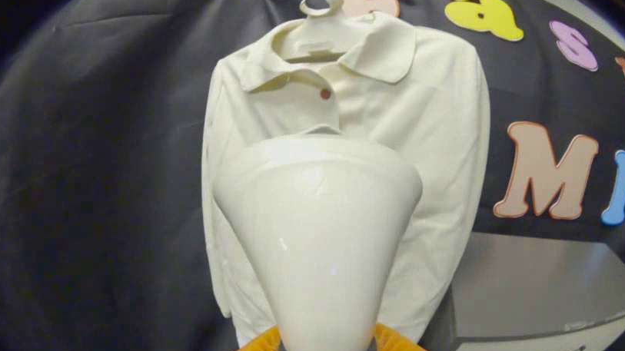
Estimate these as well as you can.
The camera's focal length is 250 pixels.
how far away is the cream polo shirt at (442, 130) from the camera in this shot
That's 0.26 meters.
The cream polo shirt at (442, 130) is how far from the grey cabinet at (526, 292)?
Roughly 0.35 meters.
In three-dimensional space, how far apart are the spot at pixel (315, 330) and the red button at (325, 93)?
Estimated: 0.27 meters.
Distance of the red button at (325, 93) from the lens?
0.28 meters, roughly.
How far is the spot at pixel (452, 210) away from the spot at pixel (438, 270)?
Around 0.10 meters.
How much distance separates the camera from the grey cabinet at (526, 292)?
Looks like 0.25 meters.
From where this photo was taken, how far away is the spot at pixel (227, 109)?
Approximately 0.33 meters.
